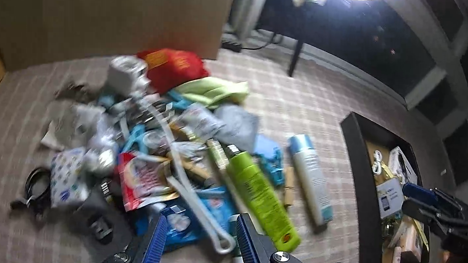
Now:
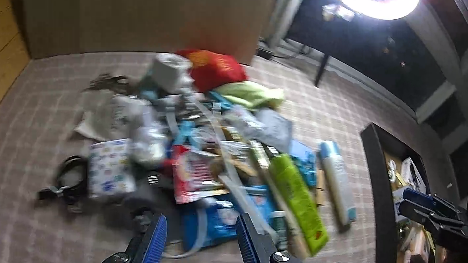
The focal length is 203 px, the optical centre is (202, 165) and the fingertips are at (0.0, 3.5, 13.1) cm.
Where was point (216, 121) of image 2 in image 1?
[167, 123]
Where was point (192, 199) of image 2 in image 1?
[140, 205]
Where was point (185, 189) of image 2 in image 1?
[133, 196]
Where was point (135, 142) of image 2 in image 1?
[88, 151]
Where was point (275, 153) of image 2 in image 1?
[236, 151]
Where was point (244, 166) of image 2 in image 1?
[198, 168]
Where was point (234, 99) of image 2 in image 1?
[194, 98]
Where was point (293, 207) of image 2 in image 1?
[255, 209]
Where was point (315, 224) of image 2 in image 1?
[283, 226]
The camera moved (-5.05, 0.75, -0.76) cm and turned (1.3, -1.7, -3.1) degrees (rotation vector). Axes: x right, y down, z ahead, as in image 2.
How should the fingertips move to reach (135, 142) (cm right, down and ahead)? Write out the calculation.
Match in image 1: (88, 151)
Lens distortion: too large to triangulate
Estimated depth: about 21.8 cm
Right of the camera: about -7.5 cm
Down from the camera: about -2.6 cm
From the fingertips = (right, down, depth) - fingertips = (-7.5, -2.6, 21.8) - (0.0, 3.5, 13.1) = (-7.5, -6.1, 8.7) cm
Between the fingers? no
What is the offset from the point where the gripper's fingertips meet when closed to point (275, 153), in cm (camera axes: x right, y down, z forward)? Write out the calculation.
Match in image 1: (236, 151)
Lens distortion: too large to triangulate
Estimated depth: about 27.7 cm
Right of the camera: about 10.5 cm
Down from the camera: about -1.7 cm
From the fingertips = (right, down, depth) - fingertips = (10.5, -1.7, 27.7) - (0.0, 3.5, 13.1) = (10.5, -5.2, 14.6) cm
Between the fingers? no
